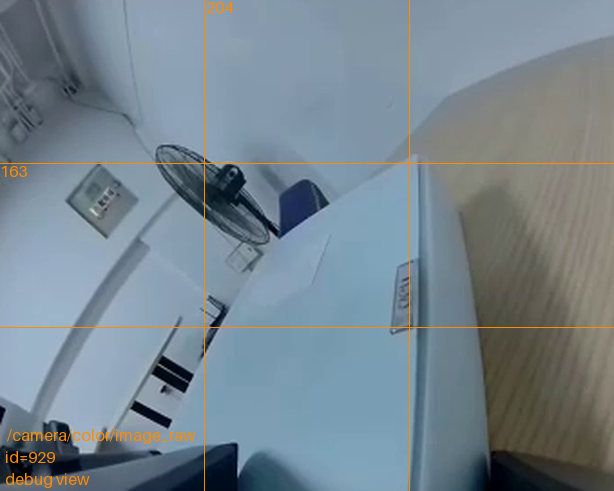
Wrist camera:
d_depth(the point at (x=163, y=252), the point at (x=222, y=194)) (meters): 1.0
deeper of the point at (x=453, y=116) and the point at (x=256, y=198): point at (x=256, y=198)
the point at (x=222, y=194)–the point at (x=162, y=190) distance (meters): 1.4
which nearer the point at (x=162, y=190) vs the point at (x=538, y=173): point at (x=538, y=173)
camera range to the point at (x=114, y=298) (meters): 2.3
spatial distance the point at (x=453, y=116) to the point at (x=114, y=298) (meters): 2.9
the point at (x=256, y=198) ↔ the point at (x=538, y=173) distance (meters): 1.8
